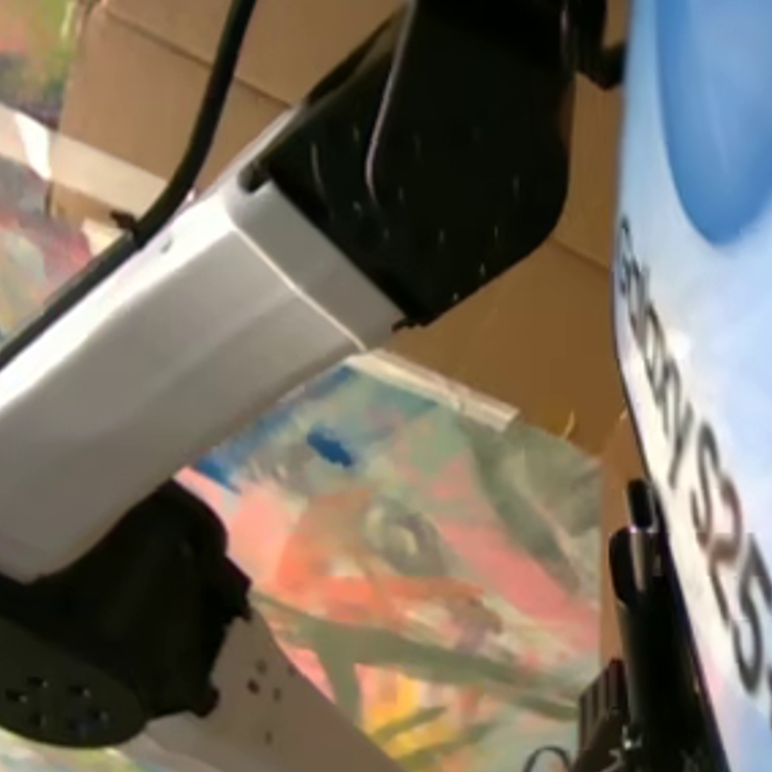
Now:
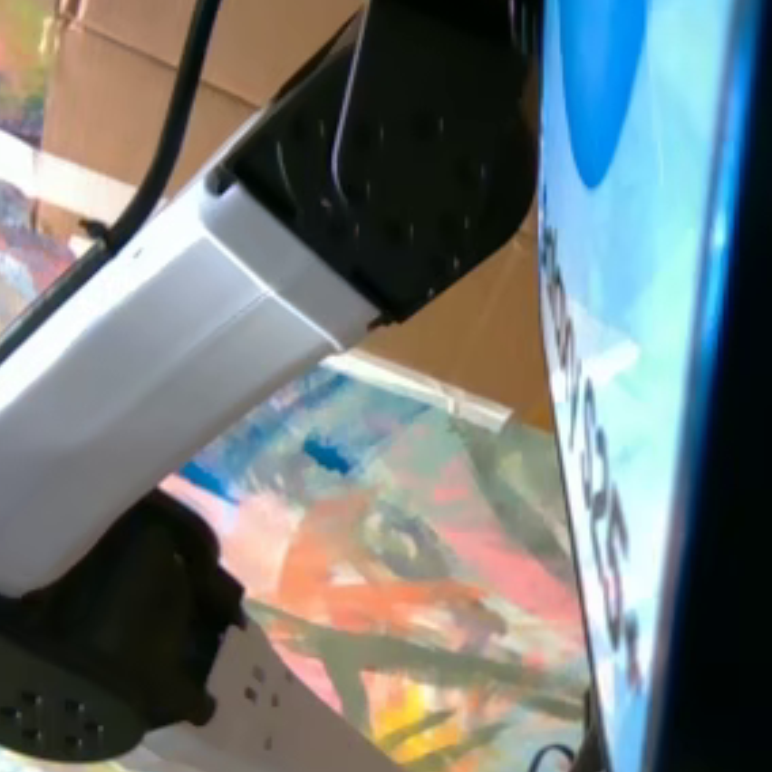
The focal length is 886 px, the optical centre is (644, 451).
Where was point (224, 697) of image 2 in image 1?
[226, 688]
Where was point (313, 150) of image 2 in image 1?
[348, 154]
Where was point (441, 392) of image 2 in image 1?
[446, 389]
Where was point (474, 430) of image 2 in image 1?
[478, 429]
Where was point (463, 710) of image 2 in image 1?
[455, 708]
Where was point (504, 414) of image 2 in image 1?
[509, 413]
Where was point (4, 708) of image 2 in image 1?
[9, 691]
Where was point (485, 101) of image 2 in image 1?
[510, 106]
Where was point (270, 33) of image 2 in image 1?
[291, 26]
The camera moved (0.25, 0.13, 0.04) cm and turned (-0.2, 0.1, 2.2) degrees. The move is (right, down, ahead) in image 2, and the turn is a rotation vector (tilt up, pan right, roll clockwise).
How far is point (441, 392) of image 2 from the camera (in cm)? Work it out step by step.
Same point in image 1: (446, 389)
Lens distortion: small
Without the rotation = (446, 389) rotated by (0.2, -0.1, -2.2) degrees = (442, 394)
Shift in y = 394 − 392 = 2 px, too small to triangulate
Depth by eye ≈ 99.5 cm
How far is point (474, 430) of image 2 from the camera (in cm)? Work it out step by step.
Same point in image 1: (478, 429)
Lens distortion: small
Without the rotation = (478, 429) rotated by (0.2, -0.1, -2.2) degrees = (476, 432)
Shift in x = 476 − 474 = 2 px, too small to triangulate
Depth by eye ≈ 103.6 cm
